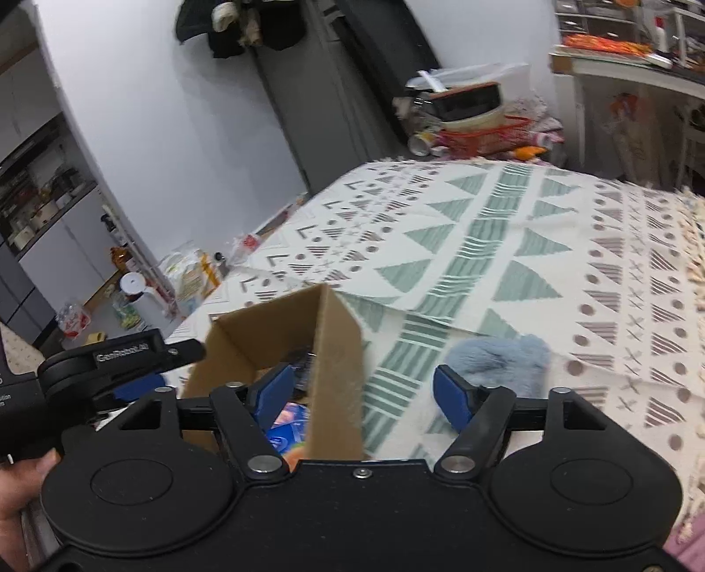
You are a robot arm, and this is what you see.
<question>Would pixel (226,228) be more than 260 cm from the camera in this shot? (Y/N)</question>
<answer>N</answer>
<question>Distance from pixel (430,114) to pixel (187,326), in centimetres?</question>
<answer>It's about 75.4 cm.</answer>
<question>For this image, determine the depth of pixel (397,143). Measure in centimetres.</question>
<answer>83.8 cm or so.</answer>
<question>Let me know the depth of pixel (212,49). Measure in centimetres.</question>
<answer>It's 105.9 cm away.</answer>
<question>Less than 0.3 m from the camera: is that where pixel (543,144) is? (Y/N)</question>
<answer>N</answer>
